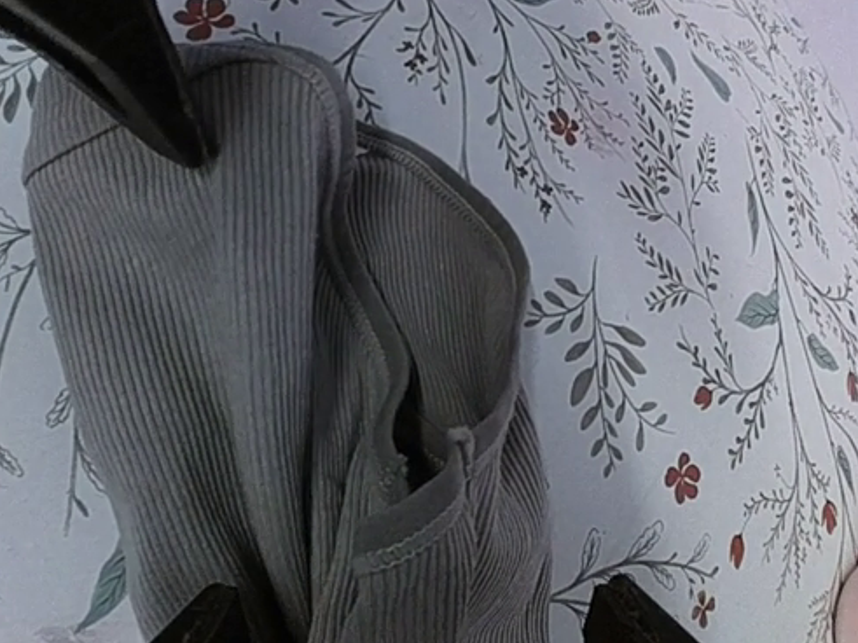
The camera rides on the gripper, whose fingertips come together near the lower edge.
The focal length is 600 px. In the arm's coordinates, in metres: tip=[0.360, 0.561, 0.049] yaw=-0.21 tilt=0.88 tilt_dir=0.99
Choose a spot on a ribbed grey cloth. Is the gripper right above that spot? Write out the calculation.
Ribbed grey cloth: pixel (285, 318)
Going straight down, the gripper lands at: (418, 610)
Offset right in the image ≈ -0.023 m
Offset up in the image ≈ 0.052 m
Image right, in the arm's axes = (cos(yaw), sin(yaw)) = (cos(-0.21), sin(-0.21)) = (0.978, -0.208)
Image up, in the arm's axes = (-sin(yaw), cos(yaw)) = (0.208, 0.978)
Move = offset right * image right + offset up * image up = -0.023 * (0.978, -0.208) + 0.052 * (0.208, 0.978) = (-0.012, 0.056) m
New position = tip + move = (0.360, 0.561) + (-0.012, 0.056) = (0.348, 0.617) m
Length of the move = sqrt((-0.012)^2 + 0.056^2) = 0.057 m
Lined up (within 0.02 m)? 0.057 >= 0.02, so no
